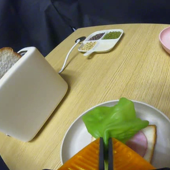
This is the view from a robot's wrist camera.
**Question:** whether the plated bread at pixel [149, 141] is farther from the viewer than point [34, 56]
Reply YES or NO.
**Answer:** NO.

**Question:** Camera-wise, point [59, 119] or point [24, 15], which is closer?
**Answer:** point [59, 119]

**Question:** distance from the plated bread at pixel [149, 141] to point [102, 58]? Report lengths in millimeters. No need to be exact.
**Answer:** 312

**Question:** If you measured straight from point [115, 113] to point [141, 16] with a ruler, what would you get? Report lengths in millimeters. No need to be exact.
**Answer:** 606

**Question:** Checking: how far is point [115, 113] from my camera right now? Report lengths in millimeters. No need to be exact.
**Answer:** 159

